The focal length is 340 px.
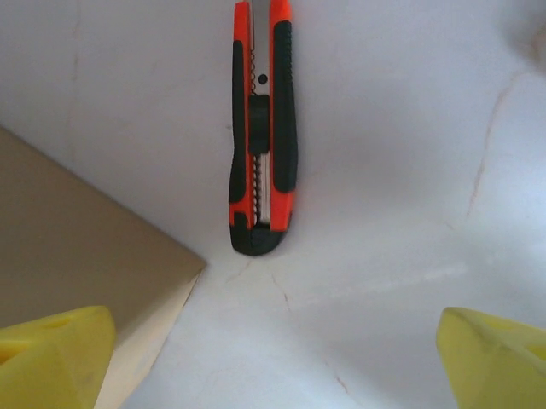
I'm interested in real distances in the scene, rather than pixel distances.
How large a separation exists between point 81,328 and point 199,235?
154 mm

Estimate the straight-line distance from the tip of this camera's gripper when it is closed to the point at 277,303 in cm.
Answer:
14.3

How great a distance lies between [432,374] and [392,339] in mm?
34

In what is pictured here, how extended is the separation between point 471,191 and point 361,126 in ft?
0.219

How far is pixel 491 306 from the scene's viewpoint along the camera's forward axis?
0.189 meters

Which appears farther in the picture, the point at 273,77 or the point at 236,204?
the point at 236,204

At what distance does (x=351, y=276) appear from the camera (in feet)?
0.686

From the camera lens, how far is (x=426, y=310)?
201 millimetres

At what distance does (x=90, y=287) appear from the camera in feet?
0.573

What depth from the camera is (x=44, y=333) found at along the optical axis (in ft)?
0.245

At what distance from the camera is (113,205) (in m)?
0.243

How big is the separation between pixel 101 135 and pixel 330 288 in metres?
0.189

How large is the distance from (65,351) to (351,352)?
0.194 m

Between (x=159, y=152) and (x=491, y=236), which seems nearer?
(x=491, y=236)

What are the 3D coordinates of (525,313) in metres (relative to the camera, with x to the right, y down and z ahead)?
(0.142, 0.061, 0.185)

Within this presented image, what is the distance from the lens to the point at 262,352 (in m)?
0.249

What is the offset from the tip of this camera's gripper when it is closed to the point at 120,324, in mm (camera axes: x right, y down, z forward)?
(-76, 26, 72)

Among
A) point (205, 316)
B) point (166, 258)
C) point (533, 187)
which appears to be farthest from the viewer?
point (205, 316)

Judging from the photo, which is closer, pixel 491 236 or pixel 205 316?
pixel 491 236

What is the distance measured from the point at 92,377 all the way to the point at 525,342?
0.338 feet

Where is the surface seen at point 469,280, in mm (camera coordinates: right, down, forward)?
(112, 43, 188)

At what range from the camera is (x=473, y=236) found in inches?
7.12

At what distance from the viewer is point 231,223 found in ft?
0.680

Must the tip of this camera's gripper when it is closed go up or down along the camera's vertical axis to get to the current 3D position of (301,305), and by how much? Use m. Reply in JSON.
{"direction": "down", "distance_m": 0.035}

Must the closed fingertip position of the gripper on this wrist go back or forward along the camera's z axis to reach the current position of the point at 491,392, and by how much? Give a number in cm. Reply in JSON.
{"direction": "back", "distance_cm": 2.1}

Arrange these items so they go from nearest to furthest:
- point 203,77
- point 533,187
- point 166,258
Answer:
point 533,187
point 203,77
point 166,258

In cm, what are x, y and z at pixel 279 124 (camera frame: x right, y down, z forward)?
(0.4, -4.2, 17.9)
